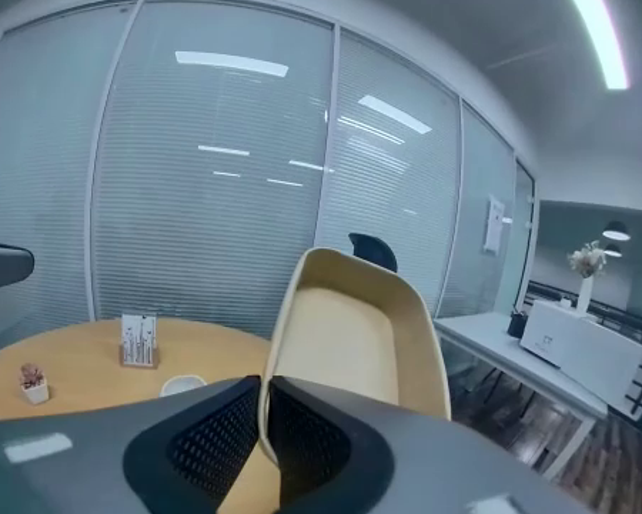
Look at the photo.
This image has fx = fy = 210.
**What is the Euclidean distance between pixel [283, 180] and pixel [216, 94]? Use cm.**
49 centimetres.

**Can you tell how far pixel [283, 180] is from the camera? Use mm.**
940 millimetres.

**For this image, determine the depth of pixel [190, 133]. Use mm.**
744 millimetres.

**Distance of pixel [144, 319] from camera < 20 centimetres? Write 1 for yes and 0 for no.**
0

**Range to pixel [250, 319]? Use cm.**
97 centimetres.

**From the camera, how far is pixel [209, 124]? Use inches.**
30 inches.

